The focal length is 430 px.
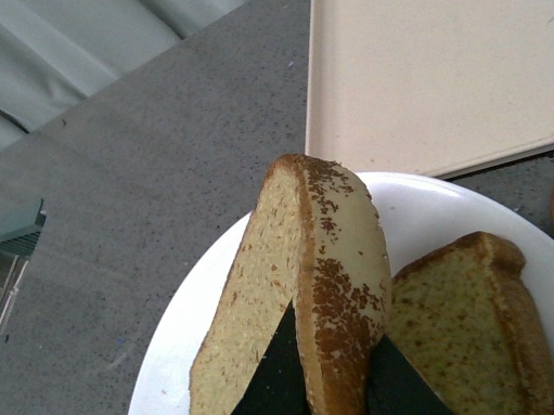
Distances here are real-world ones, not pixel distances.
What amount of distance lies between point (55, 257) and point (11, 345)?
0.308 ft

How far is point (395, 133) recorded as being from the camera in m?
0.238

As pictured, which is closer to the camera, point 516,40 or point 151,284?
point 516,40

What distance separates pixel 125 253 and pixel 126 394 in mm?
119

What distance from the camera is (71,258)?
0.424 meters

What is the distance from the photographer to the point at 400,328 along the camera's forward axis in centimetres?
14.4

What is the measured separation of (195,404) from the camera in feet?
0.541

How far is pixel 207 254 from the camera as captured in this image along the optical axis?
237 mm

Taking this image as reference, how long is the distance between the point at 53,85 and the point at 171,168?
0.314 meters

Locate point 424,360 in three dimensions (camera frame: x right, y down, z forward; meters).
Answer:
(0.046, 0.047, 0.134)

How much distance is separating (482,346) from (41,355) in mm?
383

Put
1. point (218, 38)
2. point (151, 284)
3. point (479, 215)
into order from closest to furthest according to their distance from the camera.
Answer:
point (479, 215)
point (151, 284)
point (218, 38)

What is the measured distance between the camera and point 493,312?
4.93 inches

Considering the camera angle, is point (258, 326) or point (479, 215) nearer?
point (258, 326)

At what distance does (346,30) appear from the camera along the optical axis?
0.981ft

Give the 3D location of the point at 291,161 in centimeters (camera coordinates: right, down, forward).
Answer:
(0.4, -1.2, 11.2)

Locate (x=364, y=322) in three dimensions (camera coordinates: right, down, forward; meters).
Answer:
(0.015, 0.020, 0.075)

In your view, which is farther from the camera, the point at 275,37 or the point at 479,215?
the point at 275,37

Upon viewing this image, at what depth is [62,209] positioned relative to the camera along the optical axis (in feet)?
1.588

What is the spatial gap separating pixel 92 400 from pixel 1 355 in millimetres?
186

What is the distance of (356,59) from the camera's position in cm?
28.2

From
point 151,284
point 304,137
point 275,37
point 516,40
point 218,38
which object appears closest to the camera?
point 516,40

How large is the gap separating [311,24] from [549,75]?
0.544 feet
